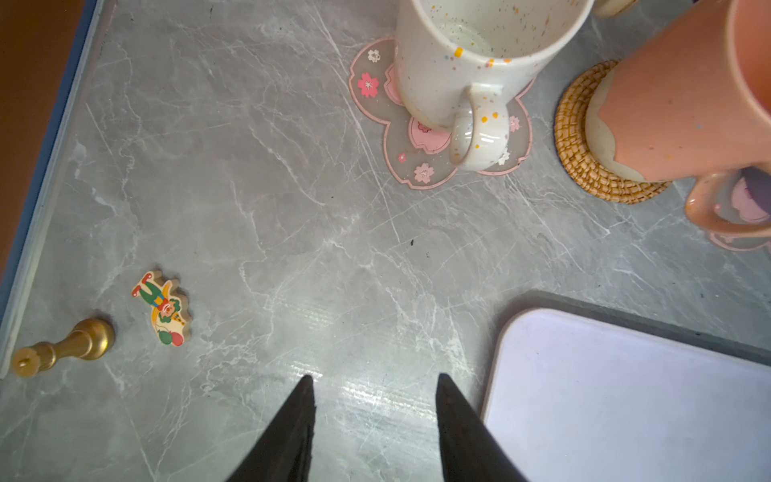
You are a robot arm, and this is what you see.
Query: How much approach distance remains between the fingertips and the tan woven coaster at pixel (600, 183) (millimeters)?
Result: About 146mm.
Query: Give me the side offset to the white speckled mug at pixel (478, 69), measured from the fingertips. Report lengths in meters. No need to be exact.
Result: 0.05m right.
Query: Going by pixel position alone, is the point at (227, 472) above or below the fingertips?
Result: Below.
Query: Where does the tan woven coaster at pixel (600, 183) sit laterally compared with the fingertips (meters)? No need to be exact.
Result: 0.18m right.
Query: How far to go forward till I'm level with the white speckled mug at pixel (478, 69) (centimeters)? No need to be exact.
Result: About 8cm.
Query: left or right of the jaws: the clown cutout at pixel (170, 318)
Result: Left.
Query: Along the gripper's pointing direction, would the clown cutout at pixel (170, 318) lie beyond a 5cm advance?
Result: Yep.
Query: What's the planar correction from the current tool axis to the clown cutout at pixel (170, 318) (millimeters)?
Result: 158mm left, 57mm down.
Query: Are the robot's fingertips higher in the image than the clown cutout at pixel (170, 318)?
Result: Nope.
